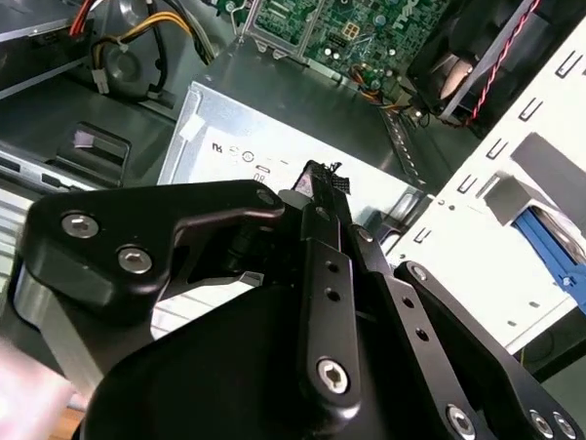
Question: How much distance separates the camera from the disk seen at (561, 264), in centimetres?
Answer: About 29.8 cm.

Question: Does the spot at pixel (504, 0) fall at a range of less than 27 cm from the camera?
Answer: yes

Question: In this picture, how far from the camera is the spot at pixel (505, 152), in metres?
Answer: Maybe 0.183 m.

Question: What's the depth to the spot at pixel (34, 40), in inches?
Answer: Around 9.6 in.

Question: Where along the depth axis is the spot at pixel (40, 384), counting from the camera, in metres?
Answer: Depth: 0.378 m.

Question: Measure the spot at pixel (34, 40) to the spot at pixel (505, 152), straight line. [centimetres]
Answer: Around 28.6 cm, point to point.

